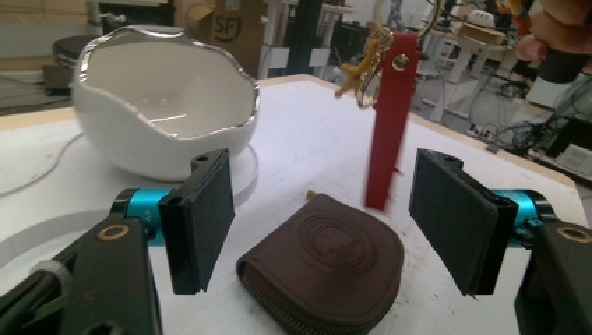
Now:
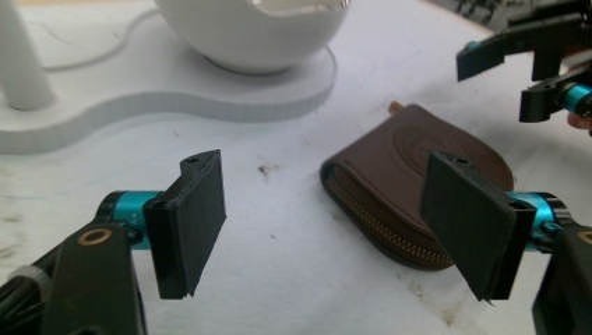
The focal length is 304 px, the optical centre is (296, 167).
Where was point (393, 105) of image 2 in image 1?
[309, 193]
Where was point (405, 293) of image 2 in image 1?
out of view
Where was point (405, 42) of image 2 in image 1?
[324, 131]
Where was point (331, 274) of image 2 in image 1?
out of view
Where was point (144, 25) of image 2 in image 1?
[77, 145]
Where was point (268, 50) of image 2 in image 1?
[186, 166]
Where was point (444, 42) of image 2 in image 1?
[359, 127]
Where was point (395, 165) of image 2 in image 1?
[299, 256]
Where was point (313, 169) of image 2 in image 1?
[232, 266]
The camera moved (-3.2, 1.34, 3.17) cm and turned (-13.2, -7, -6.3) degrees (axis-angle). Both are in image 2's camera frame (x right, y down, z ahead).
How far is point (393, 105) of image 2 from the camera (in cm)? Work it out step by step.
Match in image 1: (309, 193)
Lens distortion: small
Without the rotation = (309, 193) rotated by (13.2, 7, 6.3) degrees = (348, 126)
Disparity in x = 348 - 393 = -45 px
Pixels from centre = 348 - 296 = 52 px
Depth = (focal length * move right - pixels from centre * move ahead) / disparity = (304 * (-3.2) - 52 * 3.17) / (-45) = (-972.8 - 164.84) / (-45) = -1137.64 / (-45) = 25.3 cm
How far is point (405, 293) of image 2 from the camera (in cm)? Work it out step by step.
Match in image 1: out of view, so can't triangulate
Depth by eye ~ 14.4 cm
